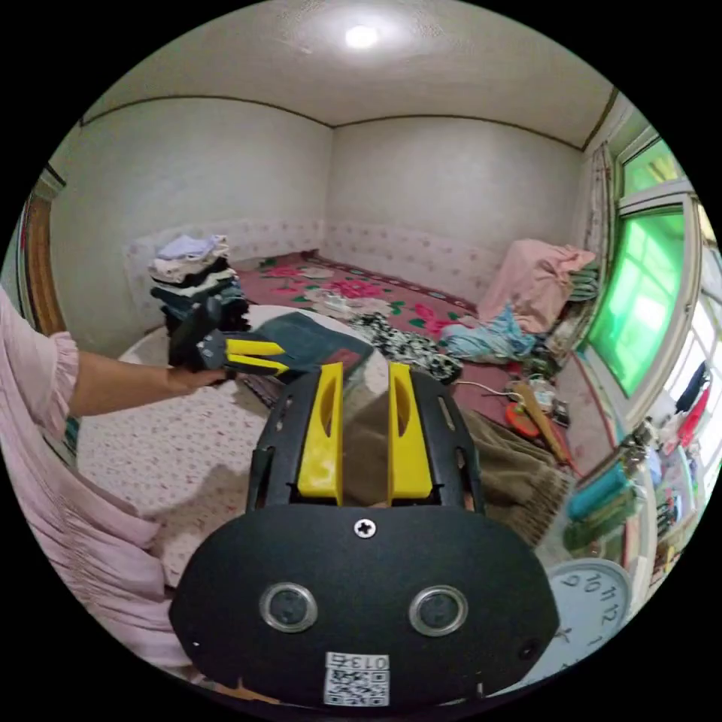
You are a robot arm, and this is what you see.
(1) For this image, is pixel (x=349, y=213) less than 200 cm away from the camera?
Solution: No.
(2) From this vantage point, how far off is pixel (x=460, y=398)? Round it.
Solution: Its depth is about 90 cm.
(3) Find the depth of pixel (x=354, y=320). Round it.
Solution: Looks like 132 cm.
